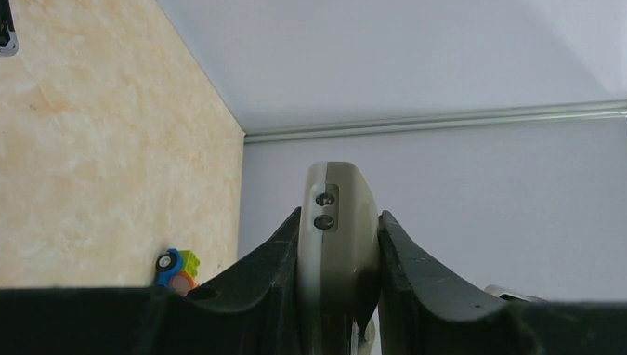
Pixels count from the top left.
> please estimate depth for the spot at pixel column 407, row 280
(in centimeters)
8.3 centimeters
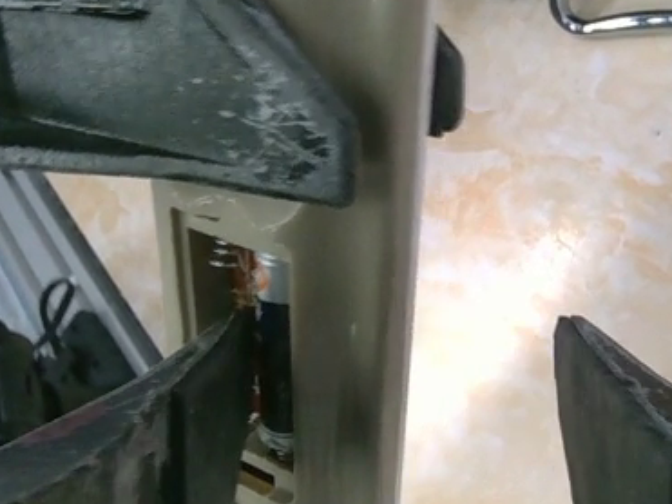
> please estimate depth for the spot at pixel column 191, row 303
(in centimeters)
14.2 centimeters
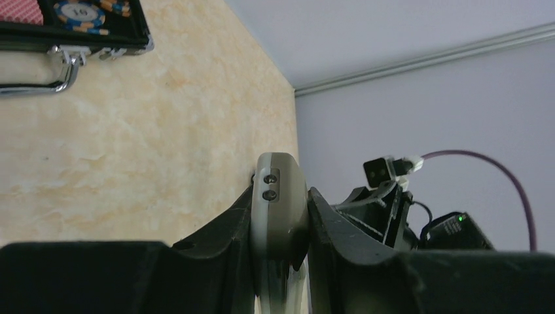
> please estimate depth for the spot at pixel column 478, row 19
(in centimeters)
72.0 centimeters
